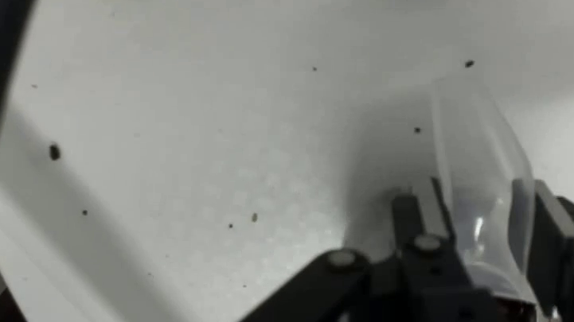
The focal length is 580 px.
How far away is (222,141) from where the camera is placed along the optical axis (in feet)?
0.821

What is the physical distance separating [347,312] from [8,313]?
1.507 feet

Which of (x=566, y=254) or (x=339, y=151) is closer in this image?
(x=566, y=254)

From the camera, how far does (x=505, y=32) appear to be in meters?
0.218

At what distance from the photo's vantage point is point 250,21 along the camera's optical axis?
0.227 meters

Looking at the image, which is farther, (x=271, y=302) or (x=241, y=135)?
(x=241, y=135)

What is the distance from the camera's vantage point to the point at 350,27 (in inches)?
8.79

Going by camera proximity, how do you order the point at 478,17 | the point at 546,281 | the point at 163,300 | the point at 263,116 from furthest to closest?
the point at 163,300 → the point at 263,116 → the point at 478,17 → the point at 546,281

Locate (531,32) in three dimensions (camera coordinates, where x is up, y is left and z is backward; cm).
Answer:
(5.0, -9.4, -21.6)

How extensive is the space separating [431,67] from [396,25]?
0.022m

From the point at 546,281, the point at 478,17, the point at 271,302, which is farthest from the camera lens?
the point at 478,17

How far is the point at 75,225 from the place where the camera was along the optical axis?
0.268 m

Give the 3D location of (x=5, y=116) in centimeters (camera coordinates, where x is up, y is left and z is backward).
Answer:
(1.8, 11.1, -25.1)

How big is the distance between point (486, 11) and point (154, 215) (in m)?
0.166

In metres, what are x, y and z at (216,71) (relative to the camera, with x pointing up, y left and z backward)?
(0.035, 0.027, -0.237)

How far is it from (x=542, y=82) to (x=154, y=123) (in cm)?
15.9

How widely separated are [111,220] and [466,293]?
0.202 m

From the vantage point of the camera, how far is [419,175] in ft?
0.815

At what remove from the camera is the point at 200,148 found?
9.95 inches

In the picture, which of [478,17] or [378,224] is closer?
[478,17]

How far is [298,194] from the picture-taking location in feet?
0.847

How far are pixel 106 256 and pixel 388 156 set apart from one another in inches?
5.25

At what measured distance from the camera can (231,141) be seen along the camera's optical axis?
9.84 inches
